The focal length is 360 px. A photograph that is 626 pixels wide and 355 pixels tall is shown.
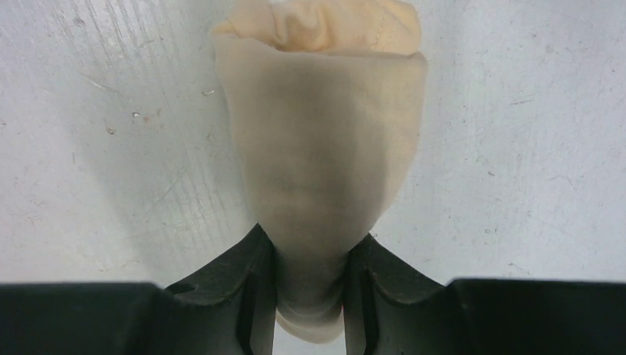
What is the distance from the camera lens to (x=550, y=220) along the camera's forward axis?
0.197 meters

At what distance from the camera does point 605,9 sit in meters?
0.143

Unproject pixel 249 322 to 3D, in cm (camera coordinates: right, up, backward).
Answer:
(-1.3, -2.9, -7.1)

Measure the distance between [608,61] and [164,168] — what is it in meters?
0.195

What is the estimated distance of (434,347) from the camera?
41 millimetres

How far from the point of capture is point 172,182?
0.466ft

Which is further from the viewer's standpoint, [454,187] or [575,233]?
[575,233]

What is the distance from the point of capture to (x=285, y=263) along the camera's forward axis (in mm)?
104

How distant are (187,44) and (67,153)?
0.059 meters

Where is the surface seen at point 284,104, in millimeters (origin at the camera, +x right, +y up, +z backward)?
(-7, 19, -92)

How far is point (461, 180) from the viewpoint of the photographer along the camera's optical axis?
6.74 inches

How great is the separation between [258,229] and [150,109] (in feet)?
0.190

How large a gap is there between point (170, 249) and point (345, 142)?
0.341 ft

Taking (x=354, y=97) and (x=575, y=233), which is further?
(x=575, y=233)

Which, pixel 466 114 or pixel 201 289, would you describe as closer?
pixel 201 289

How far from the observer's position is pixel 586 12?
14.2 cm

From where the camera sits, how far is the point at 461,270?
20.2cm

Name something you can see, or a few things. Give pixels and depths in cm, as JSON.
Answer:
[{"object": "underwear", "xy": [324, 128], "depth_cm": 9.2}]
